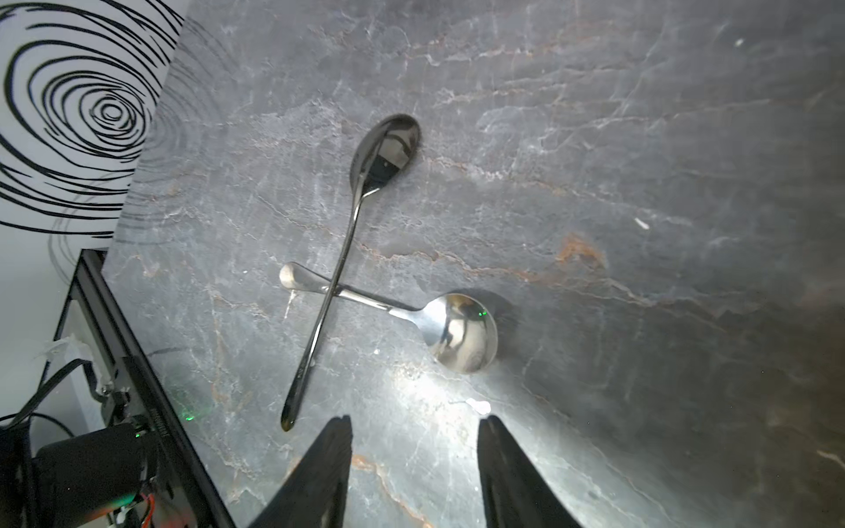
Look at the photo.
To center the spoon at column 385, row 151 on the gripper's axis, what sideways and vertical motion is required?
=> left 0.7 inches; up 2.5 inches
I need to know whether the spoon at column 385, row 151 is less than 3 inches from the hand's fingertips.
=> no
